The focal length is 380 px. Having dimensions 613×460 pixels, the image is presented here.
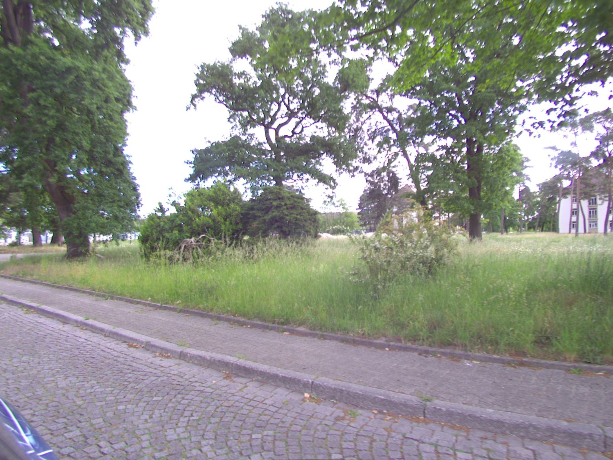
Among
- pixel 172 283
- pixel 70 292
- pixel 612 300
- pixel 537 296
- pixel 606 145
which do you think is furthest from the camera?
pixel 606 145

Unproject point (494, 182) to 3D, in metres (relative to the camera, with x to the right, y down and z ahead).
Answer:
(14.73, -3.60, 29.62)

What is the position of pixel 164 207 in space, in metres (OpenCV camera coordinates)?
(-6.53, -1.01, 17.76)

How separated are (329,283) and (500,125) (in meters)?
4.10

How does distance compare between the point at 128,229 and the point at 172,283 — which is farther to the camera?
the point at 128,229

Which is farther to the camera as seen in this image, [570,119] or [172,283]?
[172,283]

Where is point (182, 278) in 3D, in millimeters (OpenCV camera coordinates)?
(-2739, 1049, 8577)

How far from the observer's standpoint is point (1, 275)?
49.1 feet

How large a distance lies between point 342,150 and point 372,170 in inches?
598

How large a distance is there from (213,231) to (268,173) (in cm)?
507

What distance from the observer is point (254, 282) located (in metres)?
7.56

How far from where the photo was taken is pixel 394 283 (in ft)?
22.6

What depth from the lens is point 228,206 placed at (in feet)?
54.8

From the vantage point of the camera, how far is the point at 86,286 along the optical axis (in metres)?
10.4

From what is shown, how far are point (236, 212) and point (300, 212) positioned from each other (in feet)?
9.93

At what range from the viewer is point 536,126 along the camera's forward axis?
6.47 metres

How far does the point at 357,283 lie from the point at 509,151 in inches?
1217

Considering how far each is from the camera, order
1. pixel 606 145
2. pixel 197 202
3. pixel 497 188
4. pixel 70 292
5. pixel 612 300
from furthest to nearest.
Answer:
pixel 606 145 → pixel 497 188 → pixel 197 202 → pixel 70 292 → pixel 612 300

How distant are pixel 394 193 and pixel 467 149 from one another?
772 centimetres

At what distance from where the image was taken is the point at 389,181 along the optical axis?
3707cm

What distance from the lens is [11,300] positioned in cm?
923

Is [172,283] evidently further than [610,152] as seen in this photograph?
No

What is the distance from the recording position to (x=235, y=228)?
1626 centimetres
